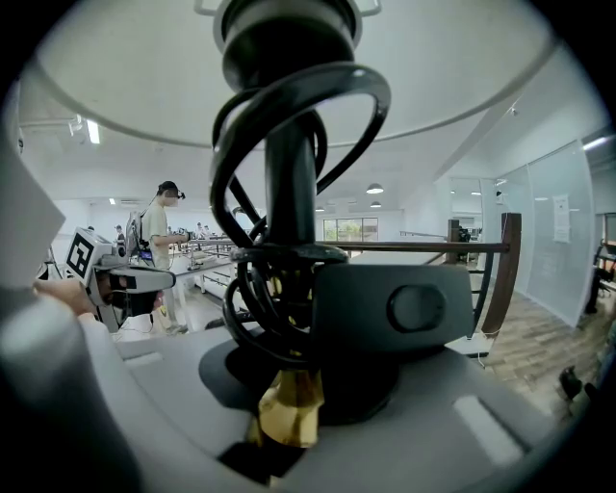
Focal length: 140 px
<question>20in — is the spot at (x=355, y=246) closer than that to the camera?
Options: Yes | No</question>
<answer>No</answer>
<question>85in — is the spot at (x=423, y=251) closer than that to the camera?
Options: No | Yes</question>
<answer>Yes</answer>
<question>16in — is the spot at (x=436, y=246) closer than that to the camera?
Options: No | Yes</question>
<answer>No</answer>
